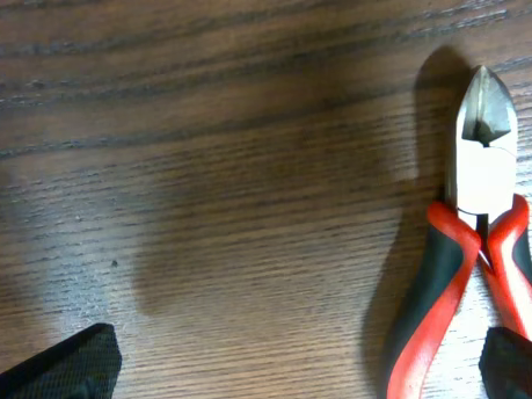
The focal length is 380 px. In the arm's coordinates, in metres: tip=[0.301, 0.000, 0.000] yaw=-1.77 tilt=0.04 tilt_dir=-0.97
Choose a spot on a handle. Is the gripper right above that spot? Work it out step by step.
Handle: pixel (453, 239)
Where the gripper would land: (297, 315)
Offset right in the picture: about 0.035 m
Offset up in the picture: about 0.030 m
Picture right, in the arm's axes = (cos(yaw), sin(yaw)) = (cos(-1.77), sin(-1.77)) = (-0.198, -0.980)
Picture up, in the arm's axes = (-sin(yaw), cos(yaw)) = (0.980, -0.198)
Move = offset right * picture right + offset up * picture up = 0.035 * (-0.198, -0.980) + 0.030 * (0.980, -0.198) = (0.022, -0.040) m
New position = tip + move = (0.301, 0.000) + (0.022, -0.040) = (0.323, -0.040) m
Length of the move = sqrt(0.022^2 + (-0.040)^2) = 0.046 m
Lined up (within 0.02 m)? 0.046 >= 0.02, so no
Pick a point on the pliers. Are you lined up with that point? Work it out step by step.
Pliers: pixel (479, 224)
Where the gripper would land: (297, 315)
Offset right in the picture: about 0.041 m
Offset up in the picture: about 0.033 m
Picture right, in the arm's axes = (cos(yaw), sin(yaw)) = (cos(-1.77), sin(-1.77)) = (-0.198, -0.980)
Picture up, in the arm's axes = (-sin(yaw), cos(yaw)) = (0.980, -0.198)
Move = offset right * picture right + offset up * picture up = 0.041 * (-0.198, -0.980) + 0.033 * (0.980, -0.198) = (0.024, -0.047) m
New position = tip + move = (0.301, 0.000) + (0.024, -0.047) = (0.325, -0.047) m
Length of the move = sqrt(0.024^2 + (-0.047)^2) = 0.053 m
Lined up (within 0.02 m)? 0.053 >= 0.02, so no
